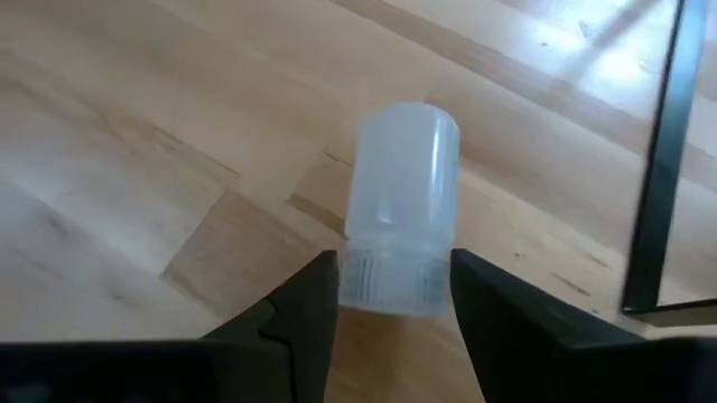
Input: Say how far the tool tip is from the black leg at pixel x=661, y=158.
(A) 9 inches
(B) 5 inches
Output: B
